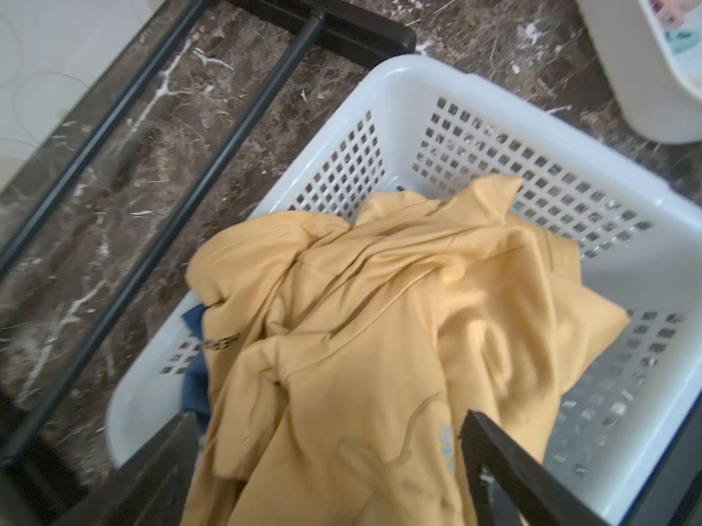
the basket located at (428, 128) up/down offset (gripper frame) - 0.070m up
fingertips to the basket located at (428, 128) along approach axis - 0.213m
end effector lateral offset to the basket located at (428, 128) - 0.085m right
